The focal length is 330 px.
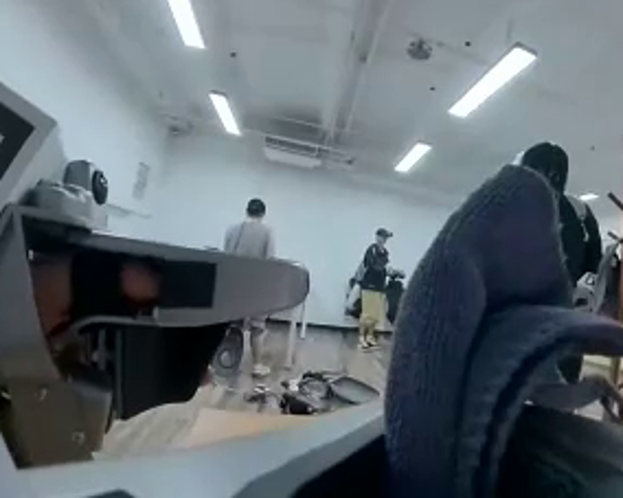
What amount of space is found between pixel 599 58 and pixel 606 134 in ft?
5.575

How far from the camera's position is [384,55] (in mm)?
3358

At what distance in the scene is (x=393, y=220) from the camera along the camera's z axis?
559.2cm

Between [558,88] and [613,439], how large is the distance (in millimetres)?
4339

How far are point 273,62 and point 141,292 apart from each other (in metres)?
4.319

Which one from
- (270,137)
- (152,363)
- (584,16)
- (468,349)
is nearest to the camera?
(468,349)

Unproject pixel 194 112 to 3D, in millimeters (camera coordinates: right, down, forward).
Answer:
(-1981, -2122, 5425)

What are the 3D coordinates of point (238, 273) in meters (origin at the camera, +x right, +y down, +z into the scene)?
(-0.032, 0.010, 0.153)

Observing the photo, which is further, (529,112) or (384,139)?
(384,139)

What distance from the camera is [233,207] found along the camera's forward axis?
18.622 feet

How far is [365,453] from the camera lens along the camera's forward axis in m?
0.074

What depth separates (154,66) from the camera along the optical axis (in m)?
4.211

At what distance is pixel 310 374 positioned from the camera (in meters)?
3.155

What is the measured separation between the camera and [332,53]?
3.397 meters

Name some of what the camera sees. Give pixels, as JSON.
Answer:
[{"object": "cloth", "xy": [474, 338]}]

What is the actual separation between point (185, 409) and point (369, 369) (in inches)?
79.91

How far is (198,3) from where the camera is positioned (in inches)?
119.11

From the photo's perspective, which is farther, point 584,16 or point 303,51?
point 303,51
